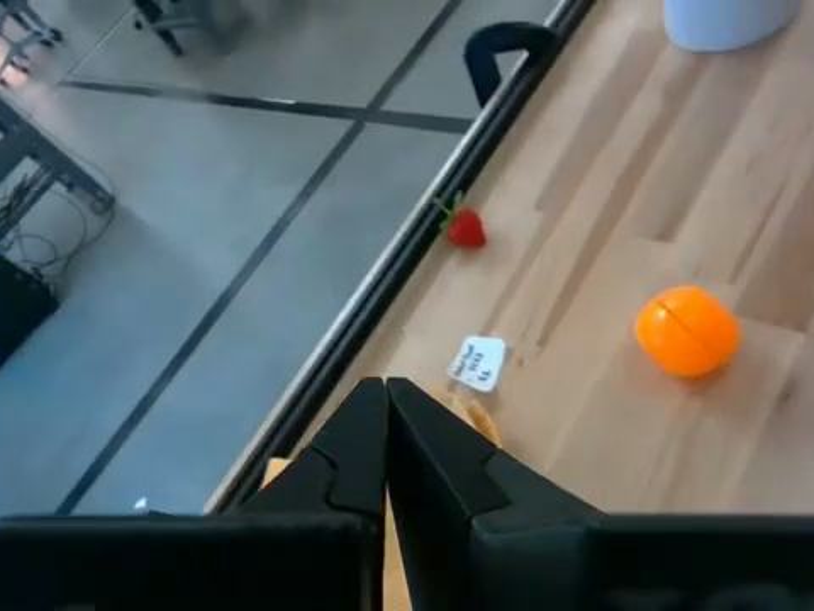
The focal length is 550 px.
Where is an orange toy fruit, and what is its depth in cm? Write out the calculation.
Location: (684, 328)
Edge pixels: (654, 299), (722, 366)
Size in the image = sqrt((722 - 654)^2 + (366 - 299)^2) = 95 px
Physical size ≈ 5.4 cm
Distance from the camera = focal length * physical size / size in the image = 550 * 5.4 / 95 = 31.3 cm
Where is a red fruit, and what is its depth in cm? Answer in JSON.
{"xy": [465, 235], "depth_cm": 46.9}
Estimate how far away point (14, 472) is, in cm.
201.0
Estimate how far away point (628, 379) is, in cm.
36.0
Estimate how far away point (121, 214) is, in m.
2.661
